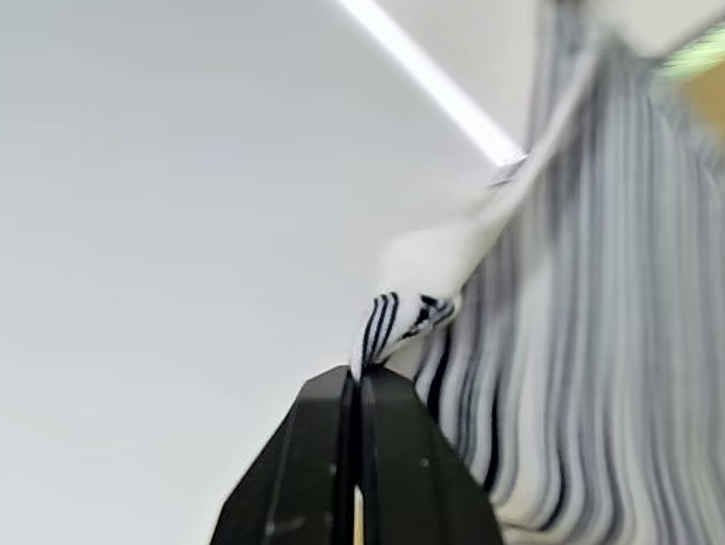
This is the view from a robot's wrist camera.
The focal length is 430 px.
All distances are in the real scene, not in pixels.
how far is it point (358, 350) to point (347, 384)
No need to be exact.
0.02 m
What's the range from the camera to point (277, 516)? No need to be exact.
0.05 m
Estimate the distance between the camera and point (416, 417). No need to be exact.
0.07 m
